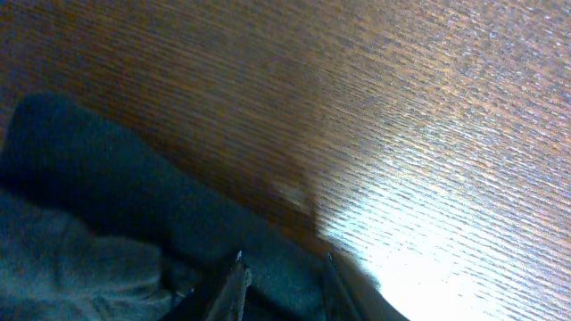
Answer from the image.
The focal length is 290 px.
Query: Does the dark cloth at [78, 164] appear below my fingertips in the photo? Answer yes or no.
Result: No.
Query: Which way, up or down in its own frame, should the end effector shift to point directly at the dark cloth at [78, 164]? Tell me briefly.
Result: It's up.
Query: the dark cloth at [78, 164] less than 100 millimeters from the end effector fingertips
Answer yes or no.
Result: Yes
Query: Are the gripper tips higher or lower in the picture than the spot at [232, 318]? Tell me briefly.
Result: The gripper tips are higher in the picture.
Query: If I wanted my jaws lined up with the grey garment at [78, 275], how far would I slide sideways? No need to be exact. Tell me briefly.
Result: Approximately 71 millimeters to the left.
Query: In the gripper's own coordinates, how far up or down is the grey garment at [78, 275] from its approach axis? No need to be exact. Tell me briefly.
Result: Estimate: 7 millimeters down.
